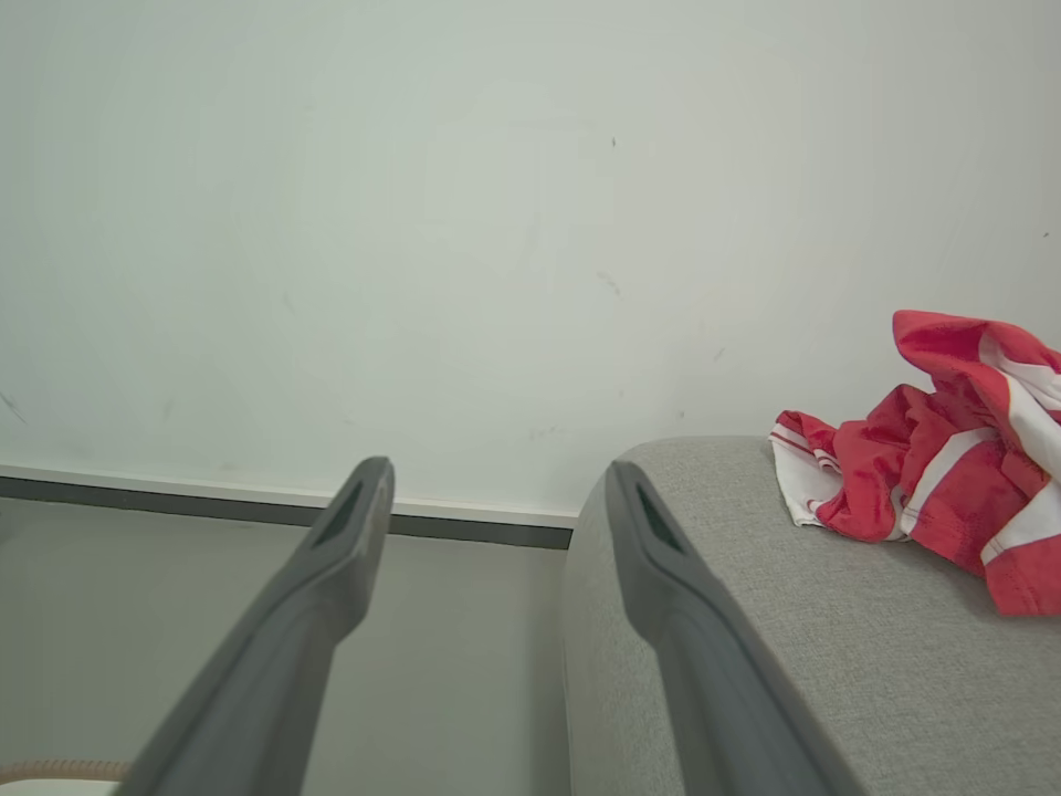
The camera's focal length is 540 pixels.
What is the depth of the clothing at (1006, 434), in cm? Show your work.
True span ≈ 13.1 cm
Endpoints: (952, 561), (1045, 346)
Span in the image = sqrt((1045 - 952)^2 + (561 - 346)^2) = 234 px
Depth = focal length * true span / span in the image = 540 * 13.1 / 234 = 30.2 cm
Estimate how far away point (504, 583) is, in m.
0.82
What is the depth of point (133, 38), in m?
0.59
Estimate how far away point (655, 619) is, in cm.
8.3
